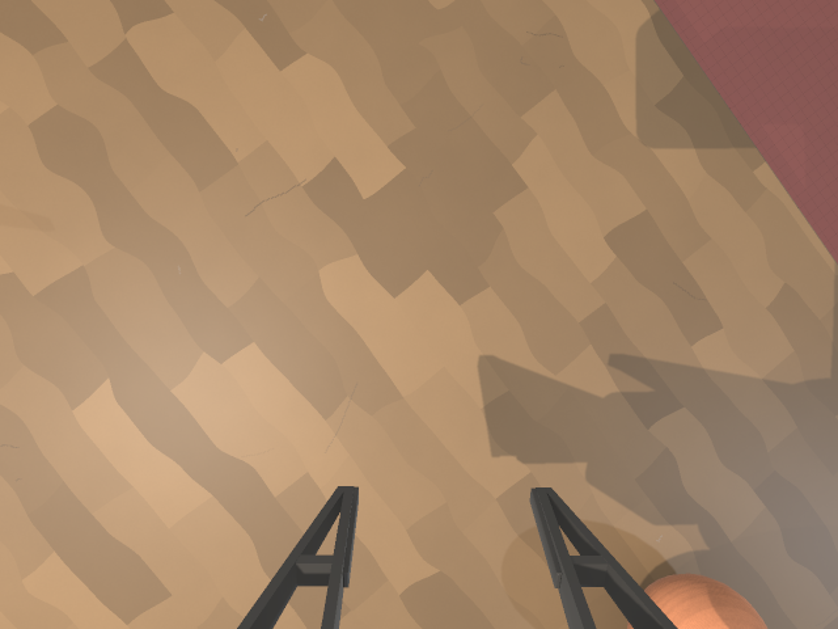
* **point 461,421 left-right relation to gripper:** right
* **forward reach from the fingertips to point 774,328 (cm):** 14
* **point 461,421 ahead of fingertips along the tool axis (cm):** 11
* **left-right and up-down from the tool axis to point 447,136 (cm; count left and down as positive):** -1, -7
